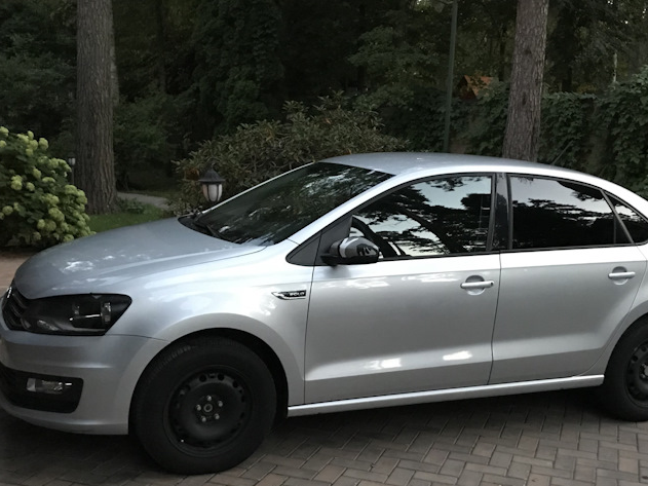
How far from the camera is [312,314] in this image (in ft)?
14.3

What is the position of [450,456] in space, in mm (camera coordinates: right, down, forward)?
(733, 1243, 4721)

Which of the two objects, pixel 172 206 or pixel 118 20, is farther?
pixel 118 20

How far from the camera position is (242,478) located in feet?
14.2

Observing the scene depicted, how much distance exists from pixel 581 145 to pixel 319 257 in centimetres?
1296

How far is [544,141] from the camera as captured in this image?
55.5 ft

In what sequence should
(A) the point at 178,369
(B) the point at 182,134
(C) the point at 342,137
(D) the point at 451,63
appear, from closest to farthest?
1. (A) the point at 178,369
2. (C) the point at 342,137
3. (D) the point at 451,63
4. (B) the point at 182,134

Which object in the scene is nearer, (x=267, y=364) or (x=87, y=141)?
(x=267, y=364)

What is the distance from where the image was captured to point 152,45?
39466 mm

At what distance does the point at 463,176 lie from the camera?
4986 millimetres

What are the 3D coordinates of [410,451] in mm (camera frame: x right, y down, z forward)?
(506, 1225, 4786)

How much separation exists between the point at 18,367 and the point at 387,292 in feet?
6.27

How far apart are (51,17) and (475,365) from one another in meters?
26.6

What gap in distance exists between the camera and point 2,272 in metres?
9.40

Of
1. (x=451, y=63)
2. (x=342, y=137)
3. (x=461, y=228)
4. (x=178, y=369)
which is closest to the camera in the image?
(x=178, y=369)

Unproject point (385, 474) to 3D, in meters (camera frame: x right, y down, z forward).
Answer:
(0.34, 1.26, 4.46)

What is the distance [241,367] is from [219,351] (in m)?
0.15

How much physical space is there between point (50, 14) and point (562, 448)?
87.5 feet

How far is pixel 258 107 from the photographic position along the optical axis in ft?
102

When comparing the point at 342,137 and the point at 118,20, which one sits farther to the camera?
the point at 118,20

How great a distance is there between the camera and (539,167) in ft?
17.3

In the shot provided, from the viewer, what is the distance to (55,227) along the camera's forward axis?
33.4 ft

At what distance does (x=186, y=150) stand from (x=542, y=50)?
71.3 feet
